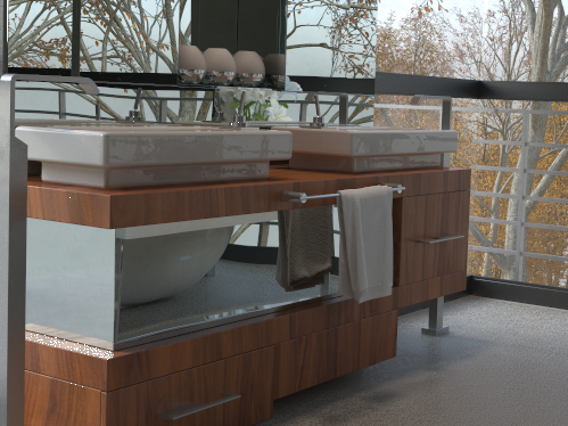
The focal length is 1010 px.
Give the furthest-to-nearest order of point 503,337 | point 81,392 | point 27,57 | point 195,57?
point 503,337 → point 195,57 → point 27,57 → point 81,392

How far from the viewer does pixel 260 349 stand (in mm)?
2981

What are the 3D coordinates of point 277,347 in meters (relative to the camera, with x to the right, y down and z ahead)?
(-0.02, 0.40, 3.04)

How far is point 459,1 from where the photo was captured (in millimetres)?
7055

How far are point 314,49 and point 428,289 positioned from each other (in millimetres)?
996

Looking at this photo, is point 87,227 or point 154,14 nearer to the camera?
point 87,227

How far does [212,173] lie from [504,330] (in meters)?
1.89

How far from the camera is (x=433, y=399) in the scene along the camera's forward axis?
10.7ft

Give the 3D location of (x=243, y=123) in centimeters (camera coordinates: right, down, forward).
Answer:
(-13, -28, 314)

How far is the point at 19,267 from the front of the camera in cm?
252

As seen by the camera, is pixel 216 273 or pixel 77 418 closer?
pixel 77 418

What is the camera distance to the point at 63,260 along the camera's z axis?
8.84ft

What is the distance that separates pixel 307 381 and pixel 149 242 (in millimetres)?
808

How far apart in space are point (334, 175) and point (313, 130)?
0.22 metres

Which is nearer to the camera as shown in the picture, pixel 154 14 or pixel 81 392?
pixel 81 392

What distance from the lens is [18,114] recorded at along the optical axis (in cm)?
281

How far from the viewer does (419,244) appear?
12.0 ft

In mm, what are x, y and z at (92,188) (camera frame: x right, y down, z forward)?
(-485, -64, 2633)

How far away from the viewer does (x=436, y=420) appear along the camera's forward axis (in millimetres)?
3052

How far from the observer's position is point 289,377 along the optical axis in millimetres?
3105

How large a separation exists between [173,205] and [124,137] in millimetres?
218

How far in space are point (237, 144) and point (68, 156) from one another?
51cm

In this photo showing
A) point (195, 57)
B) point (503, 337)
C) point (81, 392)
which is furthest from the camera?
point (503, 337)
